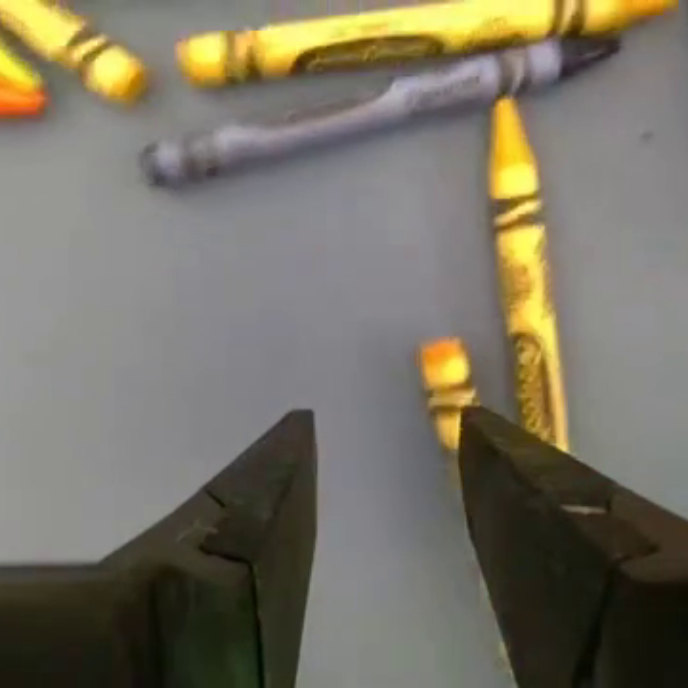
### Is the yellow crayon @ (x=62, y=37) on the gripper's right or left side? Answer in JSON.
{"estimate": "left"}

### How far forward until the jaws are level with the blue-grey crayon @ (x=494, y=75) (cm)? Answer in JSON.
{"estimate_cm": 2.8}

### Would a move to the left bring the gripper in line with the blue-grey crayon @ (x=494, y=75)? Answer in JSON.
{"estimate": false}

